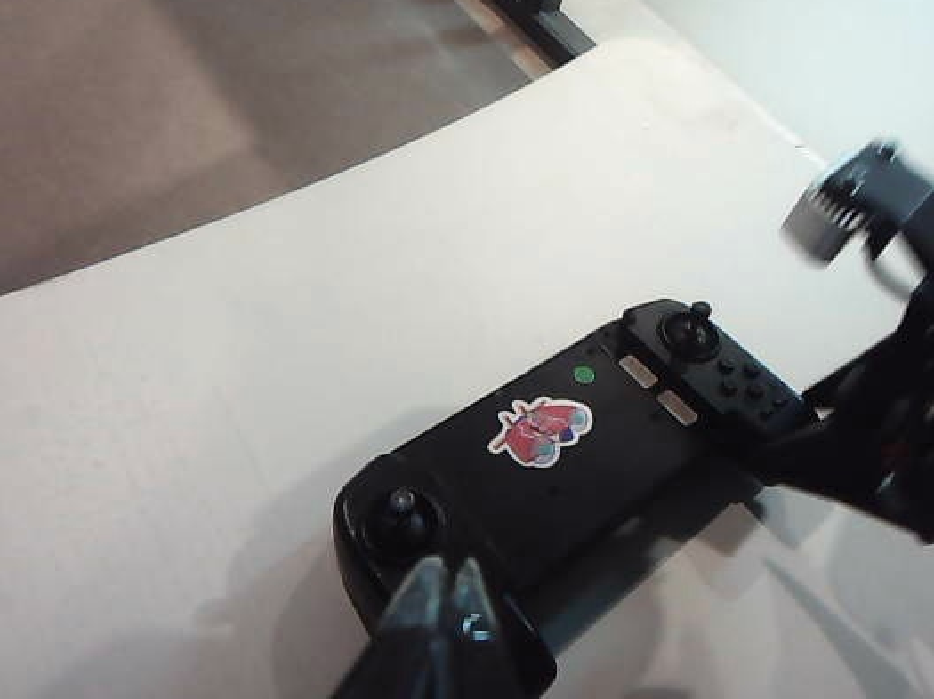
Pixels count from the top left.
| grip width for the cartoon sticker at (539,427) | 3.5 centimeters |
